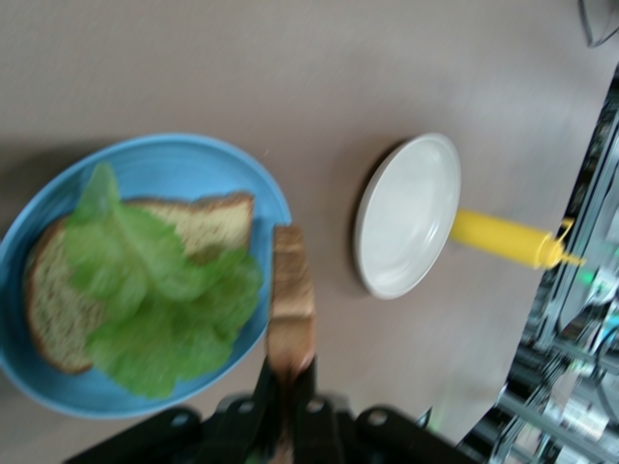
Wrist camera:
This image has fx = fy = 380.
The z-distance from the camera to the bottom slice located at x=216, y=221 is 10.7 in.
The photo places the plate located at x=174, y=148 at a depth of 9.6 in.
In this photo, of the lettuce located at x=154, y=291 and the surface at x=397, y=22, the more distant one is the surface at x=397, y=22.
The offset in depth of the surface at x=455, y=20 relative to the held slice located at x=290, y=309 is 11.1 in.
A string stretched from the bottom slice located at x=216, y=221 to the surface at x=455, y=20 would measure 14.6 in.
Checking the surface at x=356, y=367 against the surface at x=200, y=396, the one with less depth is the surface at x=200, y=396.
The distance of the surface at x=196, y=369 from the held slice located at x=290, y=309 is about 6.8 in.
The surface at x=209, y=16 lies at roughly 9.5 in from the camera.
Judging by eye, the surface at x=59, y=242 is 8.3 in from the camera.
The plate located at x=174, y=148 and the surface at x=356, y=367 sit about 15.8 in from each other.
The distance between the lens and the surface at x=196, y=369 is 11.1 in.
